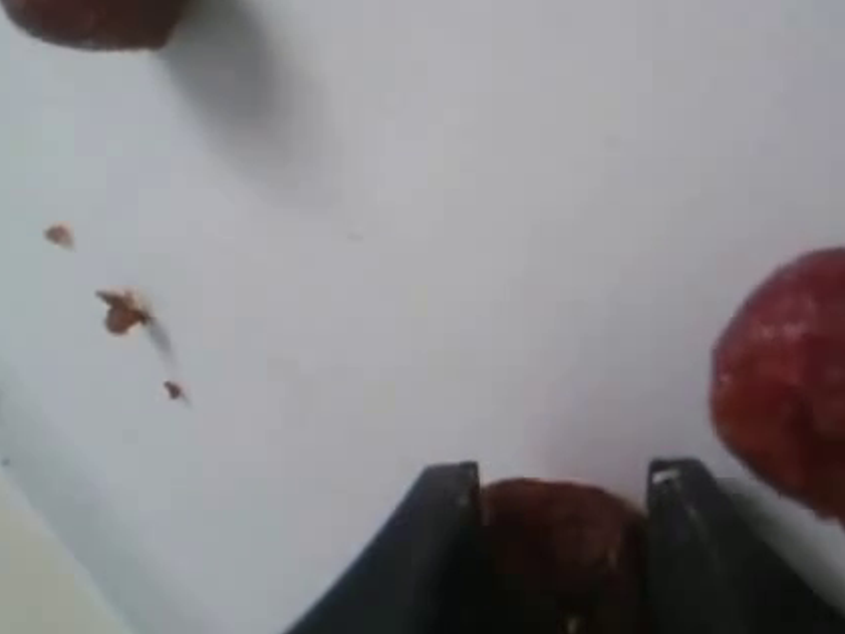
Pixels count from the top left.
1. Between saying the dark brown date is on the photo's right and saying it is on the photo's left, which is the mistake, the first or the second?
A. the first
B. the second
B
2. Which way, left or right, is the correct direction to pan the camera to centre the dark brown date?
A. left
B. right
B
